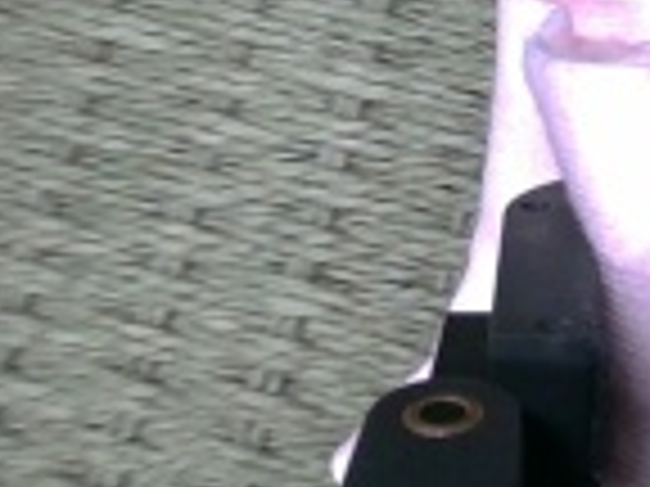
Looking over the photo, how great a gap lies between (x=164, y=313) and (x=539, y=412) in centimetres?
12.1

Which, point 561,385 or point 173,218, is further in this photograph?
point 173,218

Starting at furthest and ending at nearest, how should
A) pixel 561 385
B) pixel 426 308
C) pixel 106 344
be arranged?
pixel 106 344 → pixel 426 308 → pixel 561 385

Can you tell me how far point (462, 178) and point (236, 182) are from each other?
4.2 cm

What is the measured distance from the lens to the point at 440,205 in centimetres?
17.1

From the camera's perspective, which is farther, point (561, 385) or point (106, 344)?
point (106, 344)

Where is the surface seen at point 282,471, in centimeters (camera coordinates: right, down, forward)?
(-0.6, 4.0, 18.1)

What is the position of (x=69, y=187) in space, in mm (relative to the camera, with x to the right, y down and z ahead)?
(-45, -11, 196)

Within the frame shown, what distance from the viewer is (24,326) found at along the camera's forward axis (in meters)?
0.199

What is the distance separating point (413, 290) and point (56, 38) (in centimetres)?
8.3

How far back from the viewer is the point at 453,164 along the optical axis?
0.171 metres

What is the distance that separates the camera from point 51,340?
19.7 cm

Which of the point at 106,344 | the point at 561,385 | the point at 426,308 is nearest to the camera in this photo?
the point at 561,385

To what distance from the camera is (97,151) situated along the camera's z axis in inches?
7.66

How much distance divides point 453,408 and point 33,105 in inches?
5.65

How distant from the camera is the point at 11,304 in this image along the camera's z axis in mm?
200

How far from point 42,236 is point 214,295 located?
0.035m

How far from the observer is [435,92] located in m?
0.172

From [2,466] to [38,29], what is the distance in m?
0.082

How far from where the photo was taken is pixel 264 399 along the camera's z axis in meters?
0.182

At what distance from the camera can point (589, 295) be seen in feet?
0.270

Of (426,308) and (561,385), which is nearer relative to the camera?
(561,385)

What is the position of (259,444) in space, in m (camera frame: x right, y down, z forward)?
(-0.010, 0.035, 0.182)
